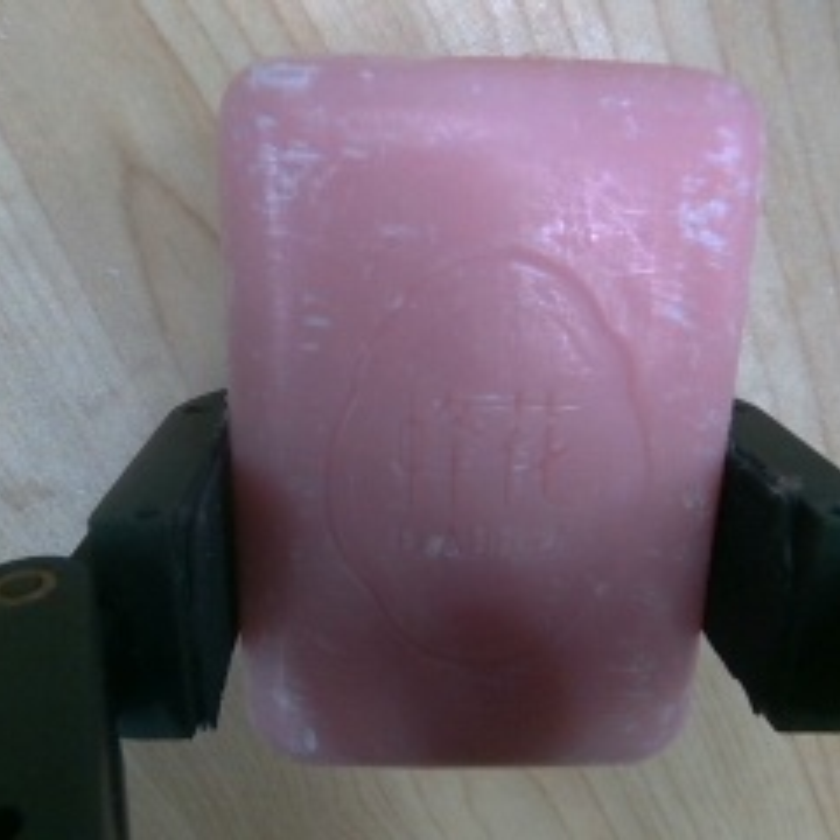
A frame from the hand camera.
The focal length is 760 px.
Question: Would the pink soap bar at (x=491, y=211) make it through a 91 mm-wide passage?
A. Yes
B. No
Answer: A. Yes

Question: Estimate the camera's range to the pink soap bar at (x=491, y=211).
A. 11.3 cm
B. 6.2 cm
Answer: B. 6.2 cm

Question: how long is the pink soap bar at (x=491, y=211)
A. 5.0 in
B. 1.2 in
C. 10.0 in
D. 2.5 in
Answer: D. 2.5 in

